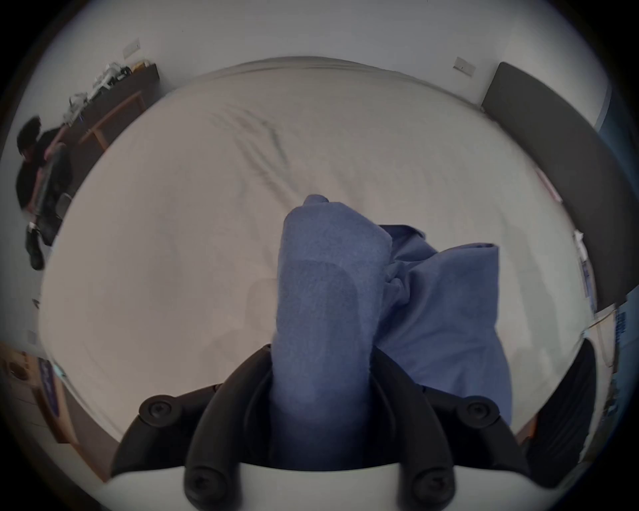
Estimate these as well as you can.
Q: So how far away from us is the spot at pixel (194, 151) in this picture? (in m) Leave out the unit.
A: 0.234
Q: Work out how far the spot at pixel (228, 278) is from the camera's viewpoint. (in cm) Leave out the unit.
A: 15.3
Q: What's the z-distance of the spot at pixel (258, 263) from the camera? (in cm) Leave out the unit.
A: 16.1
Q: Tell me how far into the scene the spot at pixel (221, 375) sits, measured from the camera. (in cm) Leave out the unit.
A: 11.8
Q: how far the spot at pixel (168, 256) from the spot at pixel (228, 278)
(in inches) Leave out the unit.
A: 3.2
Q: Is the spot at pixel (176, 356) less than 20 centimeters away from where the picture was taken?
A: yes
